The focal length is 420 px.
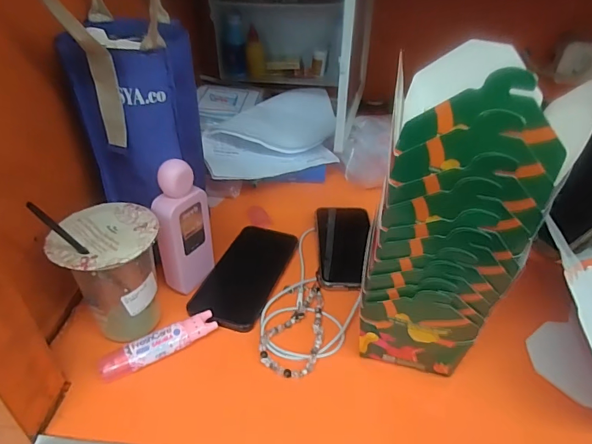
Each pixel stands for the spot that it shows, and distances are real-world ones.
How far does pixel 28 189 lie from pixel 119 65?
0.138m

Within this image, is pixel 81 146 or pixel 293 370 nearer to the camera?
pixel 293 370

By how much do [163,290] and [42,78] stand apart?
0.778 ft

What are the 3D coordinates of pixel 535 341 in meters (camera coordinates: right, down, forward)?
(0.244, 0.122, 0.433)

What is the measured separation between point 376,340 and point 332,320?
0.253ft

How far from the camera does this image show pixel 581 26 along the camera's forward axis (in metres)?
0.907

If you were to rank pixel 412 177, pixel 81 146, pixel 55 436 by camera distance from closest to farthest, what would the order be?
pixel 412 177 → pixel 55 436 → pixel 81 146

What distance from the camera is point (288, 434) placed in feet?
1.163

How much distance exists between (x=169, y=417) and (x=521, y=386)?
1.064ft

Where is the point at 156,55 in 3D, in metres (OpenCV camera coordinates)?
(-0.125, -0.149, 0.378)

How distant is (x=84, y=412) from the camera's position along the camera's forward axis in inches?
14.41

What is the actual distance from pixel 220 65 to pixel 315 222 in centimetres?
46.9

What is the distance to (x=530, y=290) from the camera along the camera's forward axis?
473 millimetres

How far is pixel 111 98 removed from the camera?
391mm

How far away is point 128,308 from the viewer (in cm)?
39.4

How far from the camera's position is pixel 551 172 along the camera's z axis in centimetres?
25.2

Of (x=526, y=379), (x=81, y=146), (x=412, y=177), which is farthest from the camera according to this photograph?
(x=81, y=146)

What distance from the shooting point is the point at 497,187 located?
255 millimetres

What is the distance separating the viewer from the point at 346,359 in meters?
0.419

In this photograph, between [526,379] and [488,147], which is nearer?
[488,147]

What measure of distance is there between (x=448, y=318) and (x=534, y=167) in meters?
0.141

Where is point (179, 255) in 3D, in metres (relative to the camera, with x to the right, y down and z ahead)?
(-0.123, 0.035, 0.448)

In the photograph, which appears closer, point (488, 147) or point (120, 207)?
point (488, 147)
